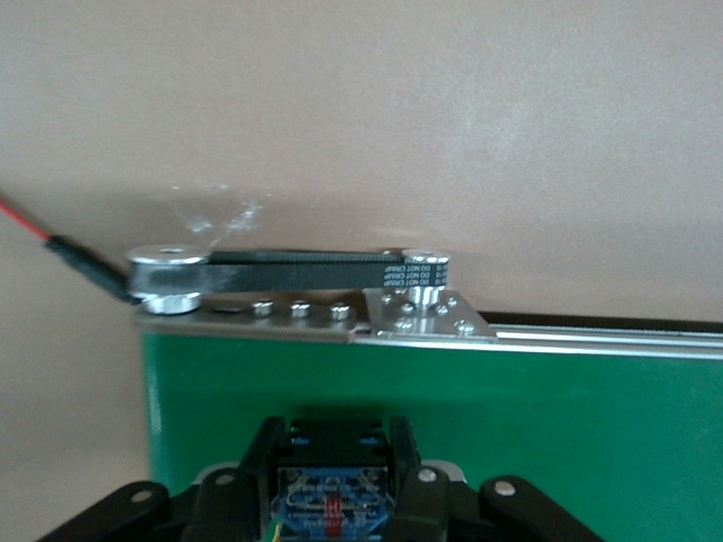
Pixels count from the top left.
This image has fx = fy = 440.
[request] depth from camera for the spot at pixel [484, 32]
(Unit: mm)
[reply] 201 millimeters
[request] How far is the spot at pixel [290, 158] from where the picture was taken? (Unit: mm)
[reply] 210 millimeters
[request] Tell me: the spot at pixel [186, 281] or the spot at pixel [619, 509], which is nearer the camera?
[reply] the spot at pixel [186, 281]
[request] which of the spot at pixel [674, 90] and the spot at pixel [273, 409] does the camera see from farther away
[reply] the spot at pixel [674, 90]
